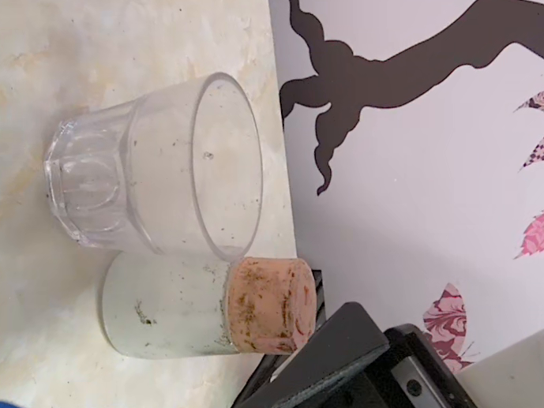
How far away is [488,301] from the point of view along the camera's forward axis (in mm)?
696

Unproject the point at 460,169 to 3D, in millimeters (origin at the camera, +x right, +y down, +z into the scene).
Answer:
(218, -32, 673)

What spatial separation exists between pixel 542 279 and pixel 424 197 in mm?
164

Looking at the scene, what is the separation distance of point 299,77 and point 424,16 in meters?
0.152

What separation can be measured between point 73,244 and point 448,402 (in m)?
0.198

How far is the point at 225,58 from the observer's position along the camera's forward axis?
0.491 m

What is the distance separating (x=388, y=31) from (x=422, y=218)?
0.695ft

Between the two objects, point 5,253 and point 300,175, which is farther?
point 300,175

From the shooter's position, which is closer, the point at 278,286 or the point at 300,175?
the point at 278,286

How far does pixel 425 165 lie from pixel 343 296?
0.648ft

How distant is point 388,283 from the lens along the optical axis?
0.732 meters

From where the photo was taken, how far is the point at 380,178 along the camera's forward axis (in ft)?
2.308

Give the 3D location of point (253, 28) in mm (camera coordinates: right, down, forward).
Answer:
(-23, -161, 564)

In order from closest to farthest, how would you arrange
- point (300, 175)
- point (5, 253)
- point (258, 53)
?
point (5, 253) < point (258, 53) < point (300, 175)

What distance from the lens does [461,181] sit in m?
0.675

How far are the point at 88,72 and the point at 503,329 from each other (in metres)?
0.602

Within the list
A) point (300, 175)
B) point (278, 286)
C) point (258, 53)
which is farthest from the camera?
point (300, 175)

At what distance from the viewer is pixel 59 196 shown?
10.16 inches

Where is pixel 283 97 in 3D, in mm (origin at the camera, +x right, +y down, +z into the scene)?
(9, -124, 717)

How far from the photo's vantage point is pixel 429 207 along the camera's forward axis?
2.276 feet

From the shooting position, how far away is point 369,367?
21.0 cm

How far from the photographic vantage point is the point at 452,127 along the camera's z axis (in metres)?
0.666
